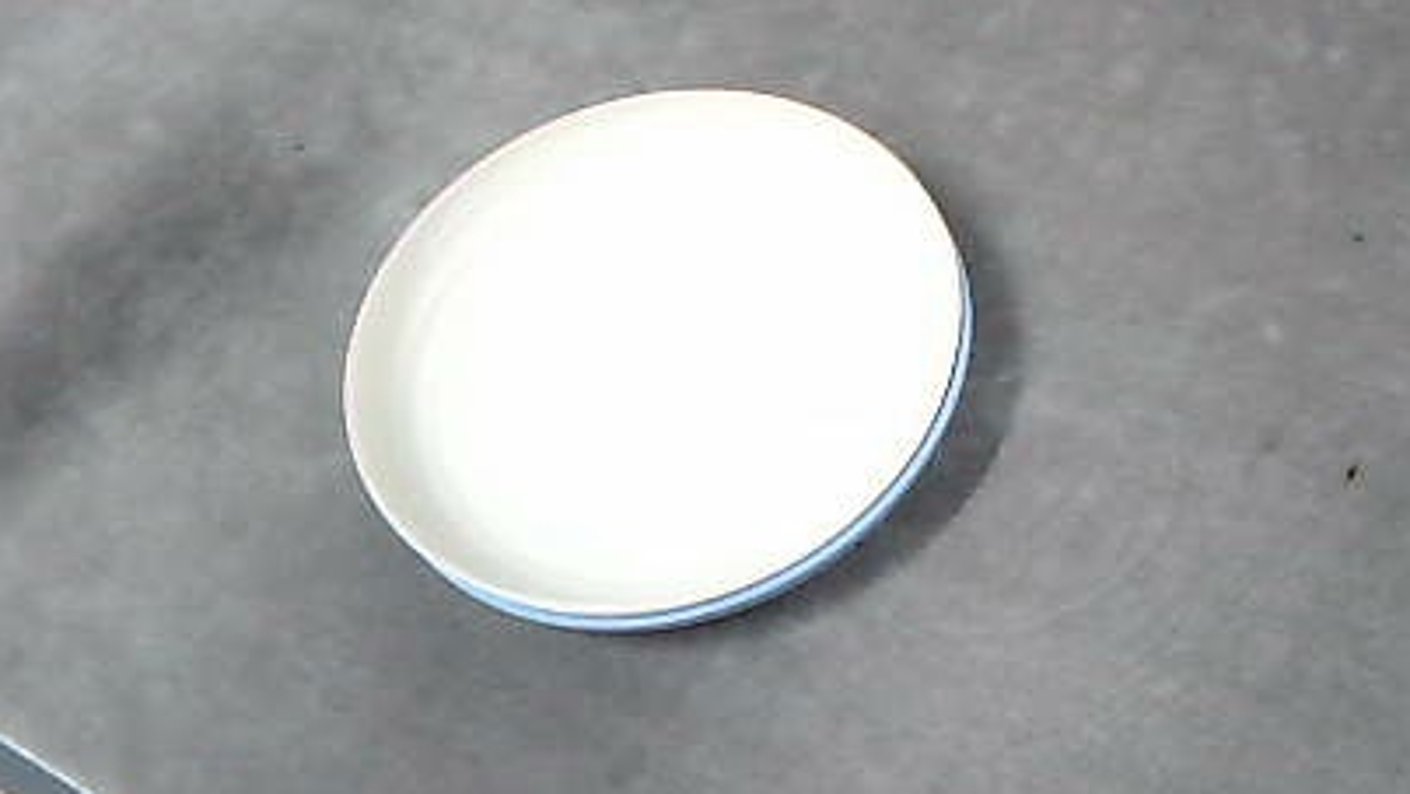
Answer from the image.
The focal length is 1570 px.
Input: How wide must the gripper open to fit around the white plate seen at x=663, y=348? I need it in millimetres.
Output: 200 millimetres
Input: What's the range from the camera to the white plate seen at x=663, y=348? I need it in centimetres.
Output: 52.7 centimetres
